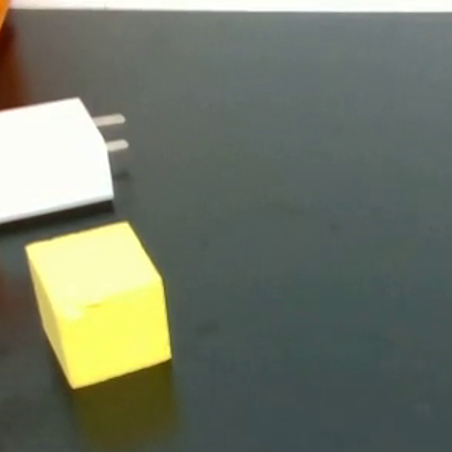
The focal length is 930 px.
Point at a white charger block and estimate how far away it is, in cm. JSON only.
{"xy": [36, 158], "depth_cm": 37.7}
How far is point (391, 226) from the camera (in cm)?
40.1
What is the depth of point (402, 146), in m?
0.45
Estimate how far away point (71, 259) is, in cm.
31.2
